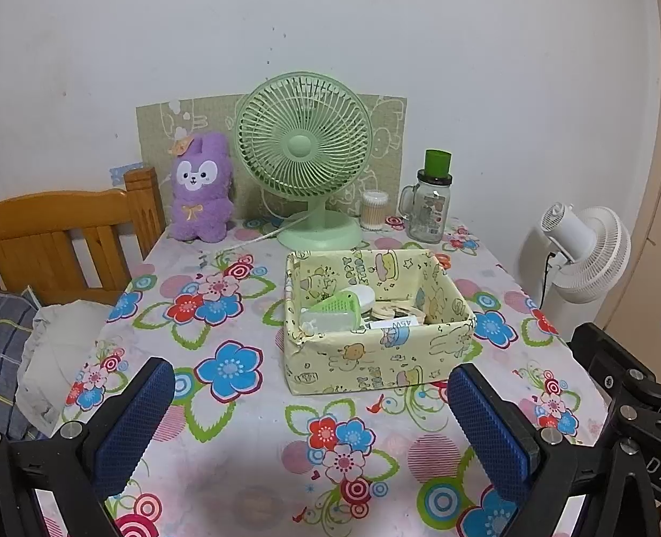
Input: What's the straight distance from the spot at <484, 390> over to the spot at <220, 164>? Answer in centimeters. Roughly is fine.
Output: 64 cm
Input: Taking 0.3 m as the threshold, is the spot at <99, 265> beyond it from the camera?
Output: yes
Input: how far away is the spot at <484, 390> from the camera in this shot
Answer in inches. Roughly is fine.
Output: 3 in
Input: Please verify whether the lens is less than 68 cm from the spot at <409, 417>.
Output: yes
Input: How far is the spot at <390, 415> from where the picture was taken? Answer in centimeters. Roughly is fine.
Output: 33 cm
